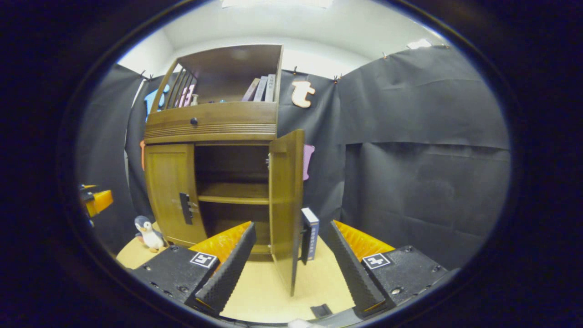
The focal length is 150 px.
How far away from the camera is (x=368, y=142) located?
82.8 centimetres

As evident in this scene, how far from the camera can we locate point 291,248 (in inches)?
8.52

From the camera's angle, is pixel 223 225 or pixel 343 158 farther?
pixel 343 158

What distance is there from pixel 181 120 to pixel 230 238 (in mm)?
520

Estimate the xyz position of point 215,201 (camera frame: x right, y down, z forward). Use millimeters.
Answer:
(-276, 136, 454)

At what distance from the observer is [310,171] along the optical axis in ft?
3.64

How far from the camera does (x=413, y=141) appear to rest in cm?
51.4

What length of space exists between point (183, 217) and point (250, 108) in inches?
21.17

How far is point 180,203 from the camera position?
421 millimetres

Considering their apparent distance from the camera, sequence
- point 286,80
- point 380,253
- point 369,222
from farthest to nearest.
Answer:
point 286,80 > point 369,222 > point 380,253

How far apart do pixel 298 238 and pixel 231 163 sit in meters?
0.72

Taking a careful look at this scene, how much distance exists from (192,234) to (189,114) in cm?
54.1

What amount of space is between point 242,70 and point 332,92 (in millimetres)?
807

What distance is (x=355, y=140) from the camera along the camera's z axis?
95.2cm

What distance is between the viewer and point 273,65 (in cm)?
66.4

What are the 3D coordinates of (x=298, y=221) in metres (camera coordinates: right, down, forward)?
(0.008, 0.089, 0.199)

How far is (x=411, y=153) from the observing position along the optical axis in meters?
0.54

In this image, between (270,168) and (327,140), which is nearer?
(270,168)

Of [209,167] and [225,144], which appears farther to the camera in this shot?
[209,167]

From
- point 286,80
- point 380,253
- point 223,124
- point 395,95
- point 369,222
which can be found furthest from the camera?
point 286,80

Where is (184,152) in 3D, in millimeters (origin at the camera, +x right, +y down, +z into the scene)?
(-382, -60, 408)

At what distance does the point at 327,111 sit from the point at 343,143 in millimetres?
333

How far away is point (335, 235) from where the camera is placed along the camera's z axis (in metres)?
0.12
